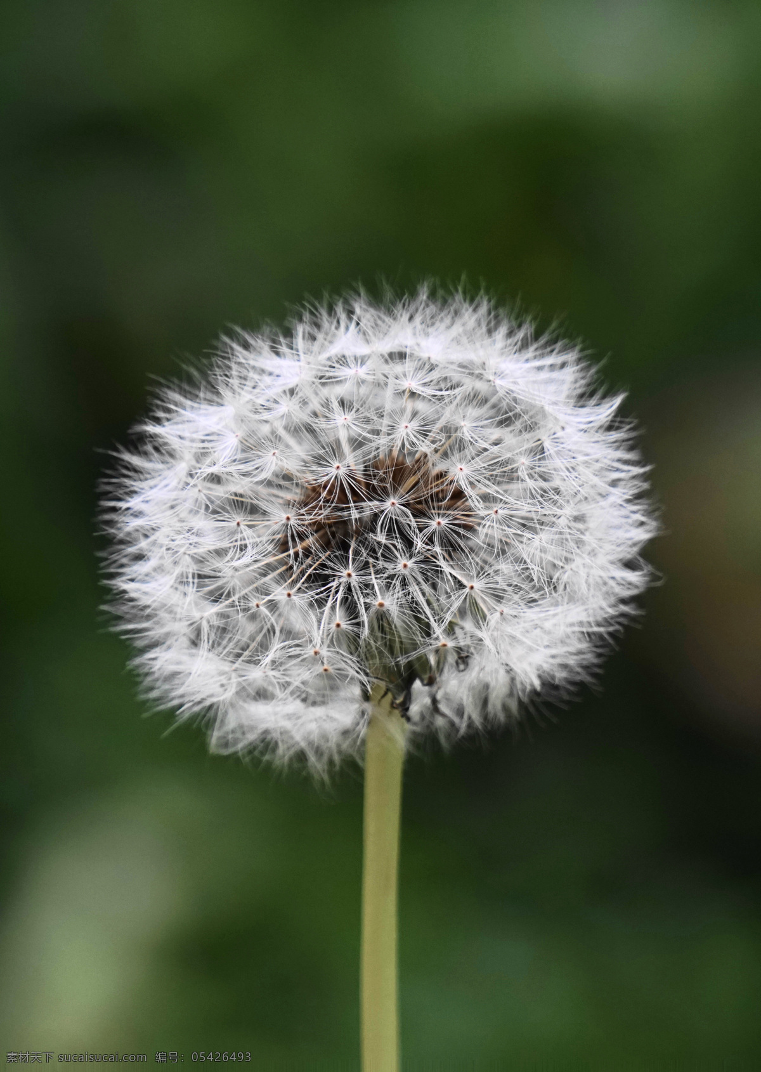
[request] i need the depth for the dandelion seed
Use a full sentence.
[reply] From the lens, the dandelion seed is about 8.6cm away.
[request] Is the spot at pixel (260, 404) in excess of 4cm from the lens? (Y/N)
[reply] Y.
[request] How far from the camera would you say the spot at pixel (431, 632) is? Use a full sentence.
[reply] From the viewpoint of this photo, the spot at pixel (431, 632) is 8.6cm away.
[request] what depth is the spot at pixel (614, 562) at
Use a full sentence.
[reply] The spot at pixel (614, 562) lies at roughly 10.0cm from the camera.
